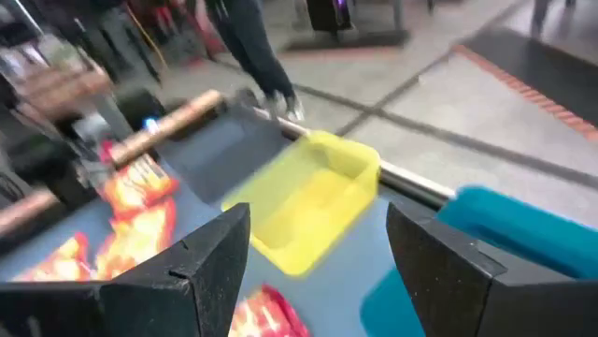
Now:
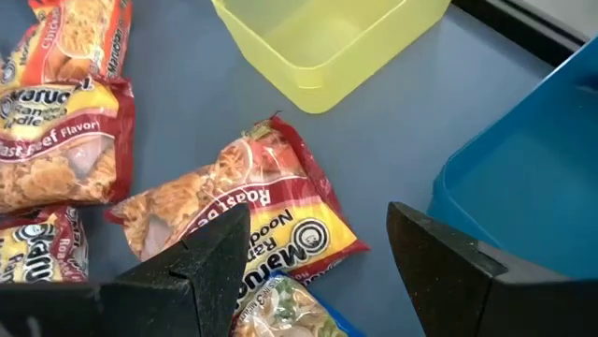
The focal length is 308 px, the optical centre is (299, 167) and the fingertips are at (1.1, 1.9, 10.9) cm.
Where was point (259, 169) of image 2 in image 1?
[254, 321]
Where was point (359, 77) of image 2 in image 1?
[322, 245]
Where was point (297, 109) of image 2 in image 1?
[282, 272]
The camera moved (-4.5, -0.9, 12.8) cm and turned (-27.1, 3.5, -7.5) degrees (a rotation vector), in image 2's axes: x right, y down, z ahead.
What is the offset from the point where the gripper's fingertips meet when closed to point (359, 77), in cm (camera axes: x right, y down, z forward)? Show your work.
Same point in image 1: (322, 245)
Lens distortion: small
Without the rotation = (322, 245) rotated by (27.1, -3.5, 7.5) degrees = (302, 98)
Shift in x = 302 − 359 = -57 px
Pixels from centre = 302 − 299 = 3 px
Depth = (focal length × move right − pixels from centre × move ahead) ÷ shift = (308 × (-4.5) − 3 × 12.8) ÷ (-57) = (-1386 − 38.4) ÷ (-57) = -1424.4 ÷ (-57) = 25.0 cm
Right of the camera = (x − centre x) × depth ÷ focal length = (359 − 299) × 25.0 ÷ 308 = 4.9 cm
Down from the camera = (y − centre y) × depth ÷ focal length = (77 − 167) × 25.0 ÷ 308 = -7.3 cm
Offset = (right, down, depth) − fingertips = (4.9, -7.3, 25.0) − (1.1, 1.9, 10.9) = (3.8, -9.2, 14.1) cm
Between the fingers? no
